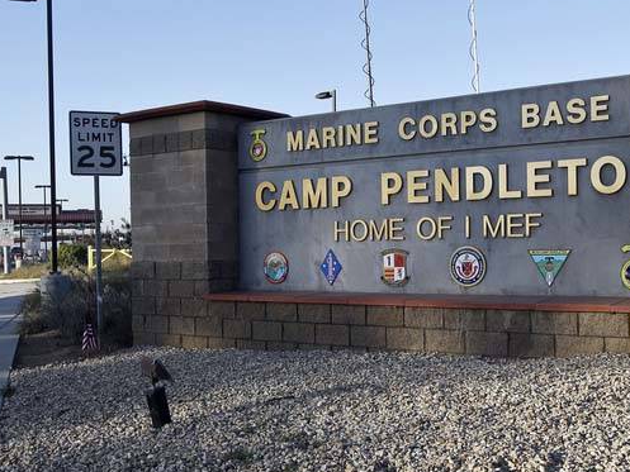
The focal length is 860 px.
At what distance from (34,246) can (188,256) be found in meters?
52.8

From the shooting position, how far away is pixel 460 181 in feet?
36.5

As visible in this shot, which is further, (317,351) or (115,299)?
(115,299)

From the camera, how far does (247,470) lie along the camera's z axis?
621 centimetres

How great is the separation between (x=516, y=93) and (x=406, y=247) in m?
2.59

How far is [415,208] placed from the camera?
1161 cm

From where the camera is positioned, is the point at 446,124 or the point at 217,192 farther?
the point at 217,192

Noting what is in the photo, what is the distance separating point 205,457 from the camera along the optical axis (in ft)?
21.7

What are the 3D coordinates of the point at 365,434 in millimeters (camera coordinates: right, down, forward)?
(397, 1537, 6694)

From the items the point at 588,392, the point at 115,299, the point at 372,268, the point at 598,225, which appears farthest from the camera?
the point at 115,299

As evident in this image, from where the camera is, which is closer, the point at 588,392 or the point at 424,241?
the point at 588,392

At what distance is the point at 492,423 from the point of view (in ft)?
21.8

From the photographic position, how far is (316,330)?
1186 cm

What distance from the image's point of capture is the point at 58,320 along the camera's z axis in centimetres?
1662

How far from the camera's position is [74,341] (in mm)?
15470

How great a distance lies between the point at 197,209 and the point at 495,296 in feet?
16.2

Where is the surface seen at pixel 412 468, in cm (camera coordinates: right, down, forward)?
(65, 154, 573)

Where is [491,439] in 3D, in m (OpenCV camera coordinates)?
(1.27, 1.47, 6.19)

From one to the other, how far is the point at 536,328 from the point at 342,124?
4193 mm

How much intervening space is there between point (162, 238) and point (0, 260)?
72.5 metres

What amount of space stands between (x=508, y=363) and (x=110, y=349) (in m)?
7.12

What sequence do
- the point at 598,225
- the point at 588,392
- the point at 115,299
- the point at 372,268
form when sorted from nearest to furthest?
1. the point at 588,392
2. the point at 598,225
3. the point at 372,268
4. the point at 115,299

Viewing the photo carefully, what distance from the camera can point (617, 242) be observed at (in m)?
9.90
